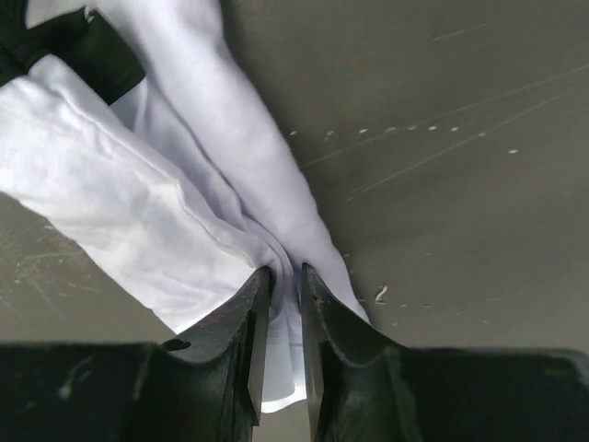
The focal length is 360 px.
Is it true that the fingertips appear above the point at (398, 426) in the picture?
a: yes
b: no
a
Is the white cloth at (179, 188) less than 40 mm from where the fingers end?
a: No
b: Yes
a
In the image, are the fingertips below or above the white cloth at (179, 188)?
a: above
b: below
b
